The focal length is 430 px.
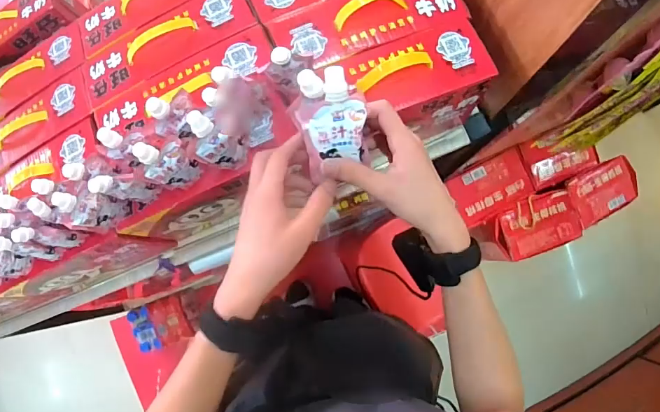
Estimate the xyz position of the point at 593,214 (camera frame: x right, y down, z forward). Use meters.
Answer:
(0.829, 0.022, 1.156)

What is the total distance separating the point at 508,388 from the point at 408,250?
185 mm

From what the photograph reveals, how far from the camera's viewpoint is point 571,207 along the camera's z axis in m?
1.183

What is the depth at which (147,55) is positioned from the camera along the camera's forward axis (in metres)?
0.545

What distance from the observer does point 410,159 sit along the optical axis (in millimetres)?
397

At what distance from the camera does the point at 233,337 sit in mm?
369

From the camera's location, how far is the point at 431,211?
0.399 metres

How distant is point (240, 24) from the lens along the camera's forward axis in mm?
540

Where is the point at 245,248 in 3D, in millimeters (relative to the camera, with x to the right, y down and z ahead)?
(-75, 38, 377)

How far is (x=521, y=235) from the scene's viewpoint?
3.856 ft

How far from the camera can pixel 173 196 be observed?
1.704 ft

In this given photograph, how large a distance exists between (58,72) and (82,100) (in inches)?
3.10

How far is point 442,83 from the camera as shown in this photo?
52.4 centimetres

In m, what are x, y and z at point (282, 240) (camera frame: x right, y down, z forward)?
(-0.042, 0.030, 0.373)

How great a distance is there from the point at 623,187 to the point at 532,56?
961 mm
